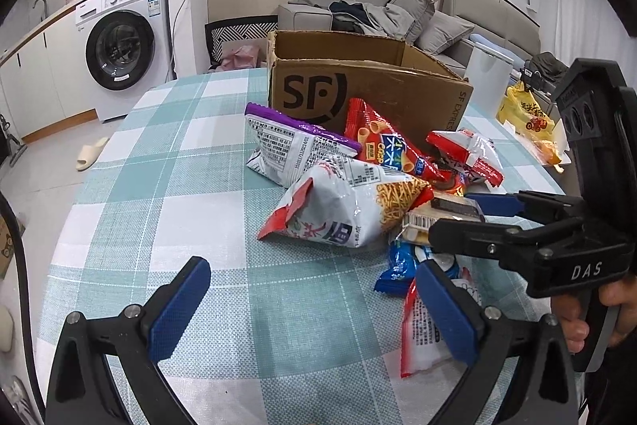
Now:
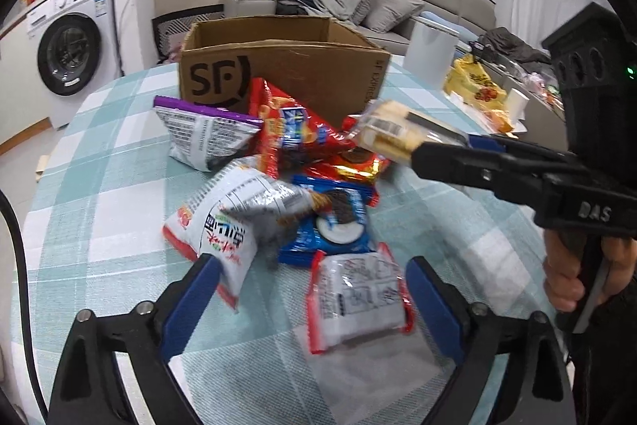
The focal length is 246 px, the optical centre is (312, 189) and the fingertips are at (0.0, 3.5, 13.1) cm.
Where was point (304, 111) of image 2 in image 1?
[403, 139]
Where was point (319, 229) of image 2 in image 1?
[417, 258]
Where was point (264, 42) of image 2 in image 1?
[361, 62]
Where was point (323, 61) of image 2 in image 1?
[414, 88]
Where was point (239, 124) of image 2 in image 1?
[339, 146]
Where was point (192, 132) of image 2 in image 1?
[290, 147]
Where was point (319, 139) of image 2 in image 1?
[416, 169]
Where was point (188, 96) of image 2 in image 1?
[278, 108]
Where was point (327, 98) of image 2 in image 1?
[414, 125]
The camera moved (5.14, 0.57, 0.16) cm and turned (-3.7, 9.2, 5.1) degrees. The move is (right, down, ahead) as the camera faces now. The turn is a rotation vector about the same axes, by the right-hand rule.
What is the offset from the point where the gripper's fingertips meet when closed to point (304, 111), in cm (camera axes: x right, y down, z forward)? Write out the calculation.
Same point in image 1: (403, 139)
Lens distortion: too large to triangulate
Depth: about 22.2 cm
Right of the camera: about -0.8 cm
Down from the camera: about -7.3 cm
From the fingertips = (right, down, depth) - fingertips = (-0.8, -7.3, 22.2) - (0.0, 3.5, 13.1) = (-0.8, -10.8, 9.1) cm
Between the fingers? no
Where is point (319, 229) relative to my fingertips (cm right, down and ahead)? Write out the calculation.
Same point in image 1: (417, 258)
Lens distortion: too large to triangulate
Depth: about 18.1 cm
Right of the camera = (x - centre x) * depth / focal length = (319 - 312) * 18.1 / 246 = 0.5 cm
Down from the camera = (y - centre y) * depth / focal length = (229 - 189) * 18.1 / 246 = 2.9 cm
From the fingertips = (right, down, depth) - fingertips = (0.5, 2.9, 18.1) - (0.0, 3.5, 13.1) = (0.5, -0.6, 5.0) cm
Between the fingers? no
